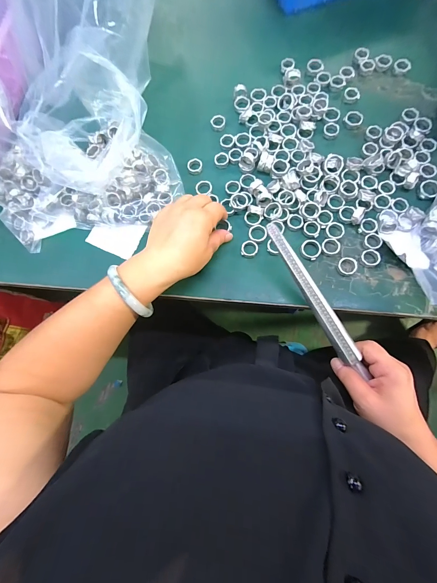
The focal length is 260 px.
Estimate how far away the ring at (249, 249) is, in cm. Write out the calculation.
Edges: (250, 240), (250, 258)
Real size ≈ 2.3 cm
Apparent size = 258 − 240 = 18 px
Distance = focal length × real size / apparent size = 260 × 2.3 / 18 = 33.2 cm
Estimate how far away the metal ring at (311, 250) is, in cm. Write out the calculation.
Edges: (300, 249), (322, 249)
Real size ≈ 2.7 cm
Apparent size = 322 − 300 = 22 px
Distance = focal length × real size / apparent size = 260 × 2.7 / 22 = 31.9 cm
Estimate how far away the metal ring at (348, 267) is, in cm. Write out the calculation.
Edges: (337, 266), (357, 266)
Real size ≈ 2.5 cm
Apparent size = 357 − 337 = 20 px
Distance = focal length × real size / apparent size = 260 × 2.5 / 20 = 32.5 cm
